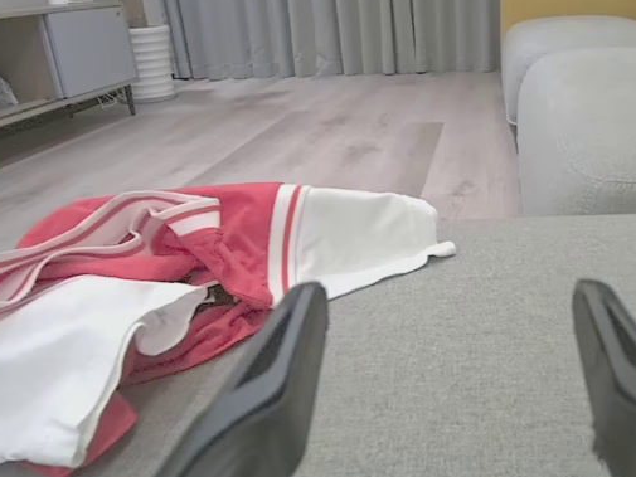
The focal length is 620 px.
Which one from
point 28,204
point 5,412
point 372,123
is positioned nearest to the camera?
point 5,412

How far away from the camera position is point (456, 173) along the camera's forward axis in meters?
1.830

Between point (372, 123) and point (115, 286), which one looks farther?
point (372, 123)

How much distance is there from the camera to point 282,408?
78mm

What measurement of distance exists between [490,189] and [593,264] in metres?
1.342

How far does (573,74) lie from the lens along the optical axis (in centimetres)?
114.9

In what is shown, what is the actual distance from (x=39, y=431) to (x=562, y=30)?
6.941 ft

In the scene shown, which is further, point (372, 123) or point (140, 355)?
point (372, 123)

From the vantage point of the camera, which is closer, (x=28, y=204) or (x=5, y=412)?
(x=5, y=412)

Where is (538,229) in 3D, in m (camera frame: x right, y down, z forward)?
(0.161, -0.007, 0.433)

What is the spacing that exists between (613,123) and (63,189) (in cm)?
172.7

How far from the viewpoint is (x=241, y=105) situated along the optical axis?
3141 millimetres

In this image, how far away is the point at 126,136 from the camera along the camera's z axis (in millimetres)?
2673

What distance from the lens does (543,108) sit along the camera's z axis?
1061mm

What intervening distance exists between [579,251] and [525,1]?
9.120 feet

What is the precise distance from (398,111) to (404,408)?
8.290ft

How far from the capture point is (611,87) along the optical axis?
0.962 metres

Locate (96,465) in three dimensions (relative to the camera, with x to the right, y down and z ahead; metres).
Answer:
(-0.090, 0.094, 0.274)

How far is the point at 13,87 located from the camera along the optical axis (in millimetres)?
2643

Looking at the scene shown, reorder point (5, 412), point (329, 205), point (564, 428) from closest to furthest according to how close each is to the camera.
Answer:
point (564, 428) → point (5, 412) → point (329, 205)

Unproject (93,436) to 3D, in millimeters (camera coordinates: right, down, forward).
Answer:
(-85, 77, 259)

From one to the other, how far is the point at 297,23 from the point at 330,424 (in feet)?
12.390

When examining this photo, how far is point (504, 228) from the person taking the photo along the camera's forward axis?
441 mm
